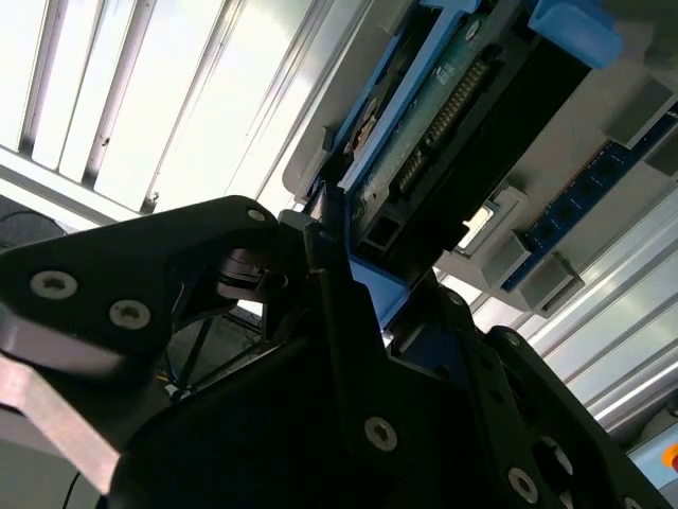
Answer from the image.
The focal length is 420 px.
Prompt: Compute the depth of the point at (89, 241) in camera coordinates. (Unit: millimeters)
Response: 77 millimeters.

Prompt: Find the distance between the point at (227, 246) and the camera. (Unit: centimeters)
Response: 9.7 centimeters.

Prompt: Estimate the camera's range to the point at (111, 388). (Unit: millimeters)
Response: 64 millimeters.

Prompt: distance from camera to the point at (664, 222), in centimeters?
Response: 28.0 centimeters.

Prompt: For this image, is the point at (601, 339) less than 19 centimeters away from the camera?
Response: No.

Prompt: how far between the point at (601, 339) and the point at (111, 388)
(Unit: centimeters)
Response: 37.0 centimeters.

